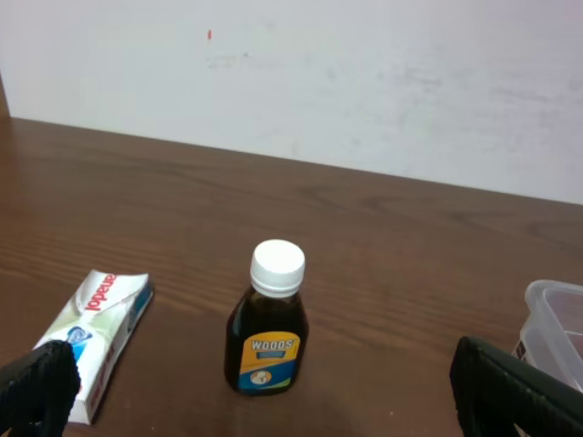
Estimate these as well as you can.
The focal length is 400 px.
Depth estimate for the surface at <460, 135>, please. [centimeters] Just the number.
57.0
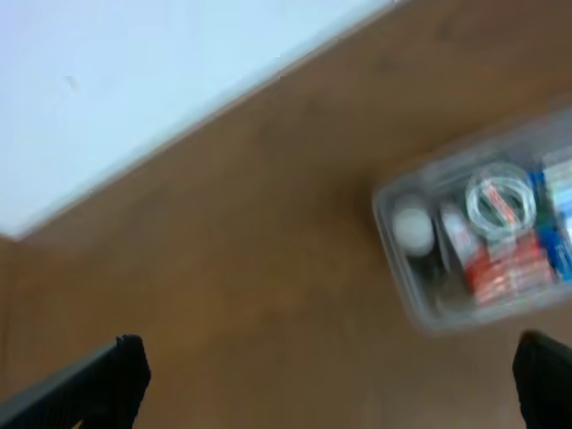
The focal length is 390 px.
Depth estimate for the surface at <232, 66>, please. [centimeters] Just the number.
57.1
